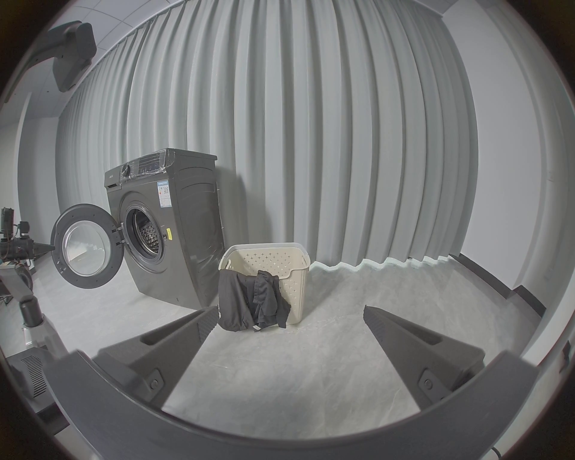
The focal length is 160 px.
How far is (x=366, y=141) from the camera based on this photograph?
886 mm

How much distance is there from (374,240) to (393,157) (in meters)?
0.644

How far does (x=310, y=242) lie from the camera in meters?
1.143

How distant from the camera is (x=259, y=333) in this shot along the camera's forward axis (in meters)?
0.665

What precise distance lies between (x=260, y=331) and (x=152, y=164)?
2.960ft

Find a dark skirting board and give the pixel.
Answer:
[497,281]

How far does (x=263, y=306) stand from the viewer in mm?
533

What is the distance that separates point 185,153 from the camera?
1.923 feet

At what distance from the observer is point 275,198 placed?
3.541 feet

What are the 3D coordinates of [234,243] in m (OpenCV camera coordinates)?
(-0.421, 0.111, 1.199)

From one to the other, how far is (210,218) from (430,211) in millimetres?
1612

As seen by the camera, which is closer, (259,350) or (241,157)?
(259,350)

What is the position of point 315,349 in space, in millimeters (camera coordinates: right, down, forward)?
(121, 531, 581)

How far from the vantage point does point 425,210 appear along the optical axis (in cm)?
99.6

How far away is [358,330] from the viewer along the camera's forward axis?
0.649m

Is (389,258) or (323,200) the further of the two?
(389,258)

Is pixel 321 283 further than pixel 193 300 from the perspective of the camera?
Yes

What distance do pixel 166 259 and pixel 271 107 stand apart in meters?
1.111
